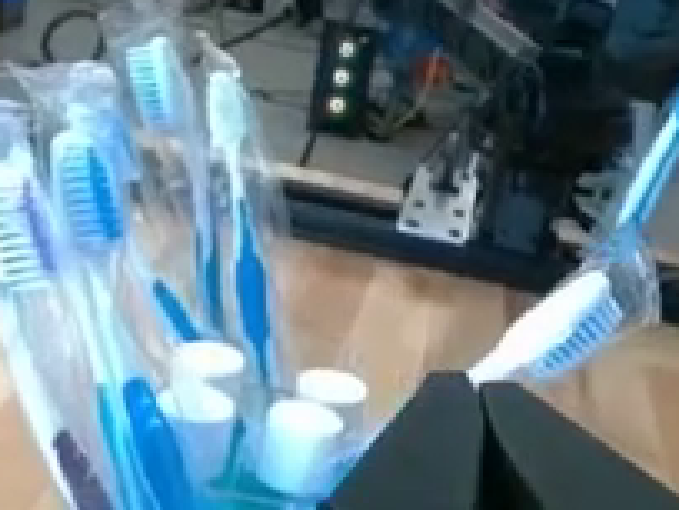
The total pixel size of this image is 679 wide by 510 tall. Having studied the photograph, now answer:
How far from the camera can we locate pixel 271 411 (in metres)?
0.332

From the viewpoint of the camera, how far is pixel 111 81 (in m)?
0.348

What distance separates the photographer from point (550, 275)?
0.738 metres

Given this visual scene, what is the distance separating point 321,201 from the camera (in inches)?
31.72

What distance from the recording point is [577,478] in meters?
0.081

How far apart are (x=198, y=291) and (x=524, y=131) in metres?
0.389

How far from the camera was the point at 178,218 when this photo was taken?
14.93 inches

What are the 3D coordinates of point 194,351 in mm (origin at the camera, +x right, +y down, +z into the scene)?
(-44, 30, 335)

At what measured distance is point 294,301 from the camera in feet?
2.142

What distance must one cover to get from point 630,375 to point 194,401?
40.0 centimetres

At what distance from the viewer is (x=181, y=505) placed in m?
0.290

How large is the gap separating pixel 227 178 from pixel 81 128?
121mm

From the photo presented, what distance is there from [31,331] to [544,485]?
19.9cm

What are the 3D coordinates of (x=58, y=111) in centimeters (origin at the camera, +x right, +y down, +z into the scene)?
(-7.0, -3.6, 27.2)

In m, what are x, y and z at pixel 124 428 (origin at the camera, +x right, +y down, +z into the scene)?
(-0.055, 0.044, 0.280)

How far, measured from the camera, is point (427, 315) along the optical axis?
2.211 feet
